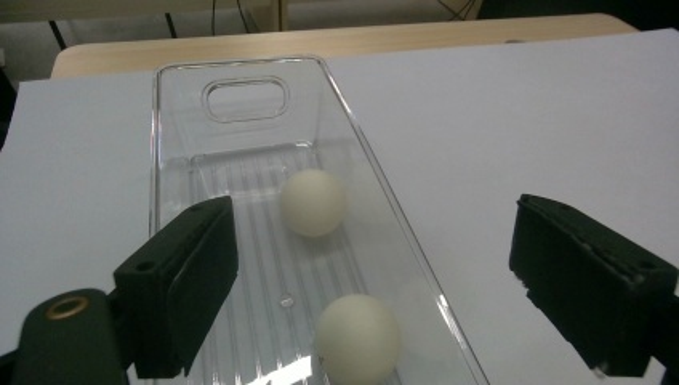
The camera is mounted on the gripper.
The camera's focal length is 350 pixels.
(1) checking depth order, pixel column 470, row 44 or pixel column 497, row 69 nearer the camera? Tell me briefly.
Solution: pixel column 497, row 69
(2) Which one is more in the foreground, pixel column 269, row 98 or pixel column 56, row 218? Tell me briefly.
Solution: Looks like pixel column 56, row 218.
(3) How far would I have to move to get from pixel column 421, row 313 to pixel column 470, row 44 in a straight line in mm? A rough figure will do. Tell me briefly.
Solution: 389mm or so.
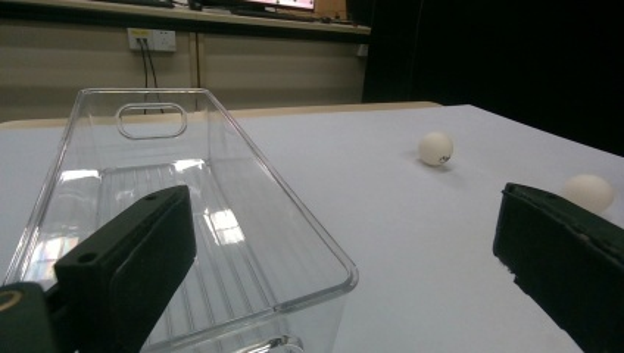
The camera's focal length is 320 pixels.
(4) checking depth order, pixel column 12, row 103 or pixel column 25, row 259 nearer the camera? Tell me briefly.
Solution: pixel column 25, row 259
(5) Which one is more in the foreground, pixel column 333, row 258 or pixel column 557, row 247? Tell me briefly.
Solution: Looks like pixel column 557, row 247.
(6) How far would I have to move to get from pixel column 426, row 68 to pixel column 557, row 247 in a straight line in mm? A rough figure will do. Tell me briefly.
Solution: 1479mm or so.
